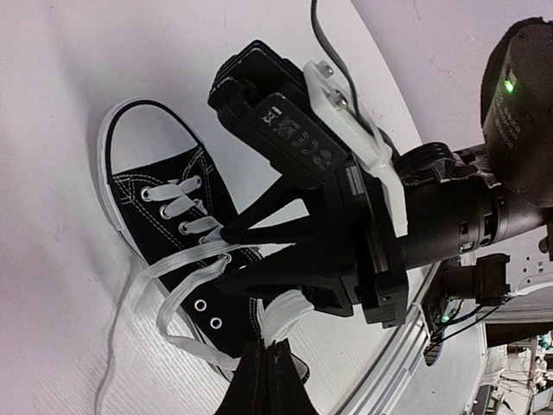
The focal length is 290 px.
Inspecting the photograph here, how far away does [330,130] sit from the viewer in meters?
0.090

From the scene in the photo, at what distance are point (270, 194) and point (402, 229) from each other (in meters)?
0.078

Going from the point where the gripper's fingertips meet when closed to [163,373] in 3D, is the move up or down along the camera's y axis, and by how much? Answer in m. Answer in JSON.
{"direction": "down", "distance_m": 0.081}

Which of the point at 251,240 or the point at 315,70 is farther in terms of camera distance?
the point at 251,240

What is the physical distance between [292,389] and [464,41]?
62.2 centimetres

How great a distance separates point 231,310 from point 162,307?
49mm

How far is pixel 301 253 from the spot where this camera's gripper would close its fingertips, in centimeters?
5.1

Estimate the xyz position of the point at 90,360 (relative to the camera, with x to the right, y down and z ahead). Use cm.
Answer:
(-12.8, 11.2, 16.2)

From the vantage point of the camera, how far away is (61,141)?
0.585 feet

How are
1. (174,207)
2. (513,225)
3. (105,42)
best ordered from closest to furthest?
(513,225) → (174,207) → (105,42)

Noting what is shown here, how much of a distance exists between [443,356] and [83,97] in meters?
0.684

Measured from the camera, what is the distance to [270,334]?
91 mm

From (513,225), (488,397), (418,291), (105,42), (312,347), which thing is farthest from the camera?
(488,397)

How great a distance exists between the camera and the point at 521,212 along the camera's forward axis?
0.359 ft

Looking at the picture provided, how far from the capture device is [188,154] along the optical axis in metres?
0.201

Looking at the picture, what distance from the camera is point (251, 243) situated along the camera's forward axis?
188mm

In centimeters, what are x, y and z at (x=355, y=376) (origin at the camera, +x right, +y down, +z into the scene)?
(10.9, 22.0, 31.6)

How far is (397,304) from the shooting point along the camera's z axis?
0.377 ft

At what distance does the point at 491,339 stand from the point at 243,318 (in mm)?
1004

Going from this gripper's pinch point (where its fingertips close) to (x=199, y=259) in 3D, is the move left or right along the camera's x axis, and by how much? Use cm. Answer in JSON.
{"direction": "left", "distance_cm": 4.5}

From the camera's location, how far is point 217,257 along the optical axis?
0.632ft

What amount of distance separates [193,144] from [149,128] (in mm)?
36

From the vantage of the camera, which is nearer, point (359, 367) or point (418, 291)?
point (359, 367)

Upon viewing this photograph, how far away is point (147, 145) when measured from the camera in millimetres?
181

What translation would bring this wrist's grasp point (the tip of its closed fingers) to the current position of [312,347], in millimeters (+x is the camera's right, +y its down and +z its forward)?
(45, 102, 189)

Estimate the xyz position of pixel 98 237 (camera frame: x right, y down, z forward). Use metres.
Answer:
(-0.122, 0.025, 0.186)

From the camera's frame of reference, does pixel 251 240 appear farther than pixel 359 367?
No
